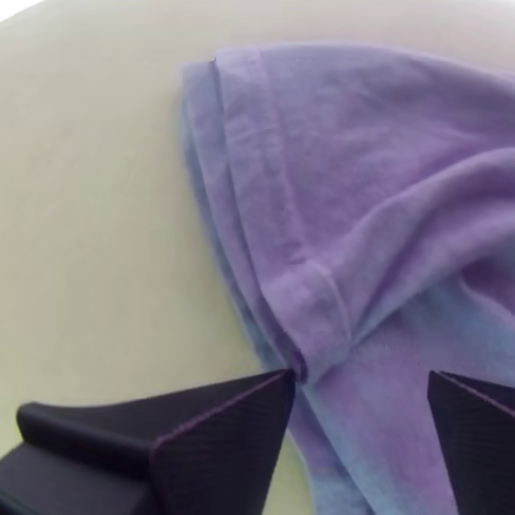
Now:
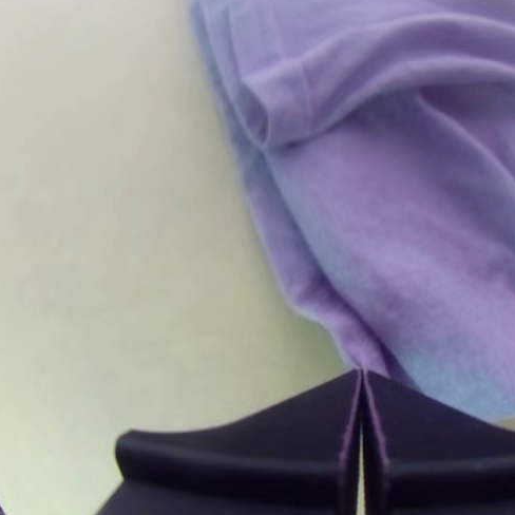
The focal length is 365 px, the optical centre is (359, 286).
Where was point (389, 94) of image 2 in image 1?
[430, 286]
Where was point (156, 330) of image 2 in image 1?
out of view
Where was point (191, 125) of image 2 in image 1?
[208, 329]
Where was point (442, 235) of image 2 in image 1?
hidden
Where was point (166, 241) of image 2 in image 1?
hidden
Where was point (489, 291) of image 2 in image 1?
out of view
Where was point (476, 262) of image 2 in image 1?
out of view
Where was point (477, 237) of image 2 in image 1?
out of view
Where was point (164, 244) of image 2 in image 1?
hidden
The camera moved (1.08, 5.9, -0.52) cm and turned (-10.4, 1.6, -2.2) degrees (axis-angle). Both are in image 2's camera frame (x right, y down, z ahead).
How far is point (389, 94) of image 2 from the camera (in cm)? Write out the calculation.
In image 1: (430, 286)
Lens distortion: too large to triangulate
Depth by eye ≈ 14.2 cm
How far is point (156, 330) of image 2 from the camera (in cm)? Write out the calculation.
In image 1: out of view, so can't triangulate
Depth by eye ≈ 12.3 cm
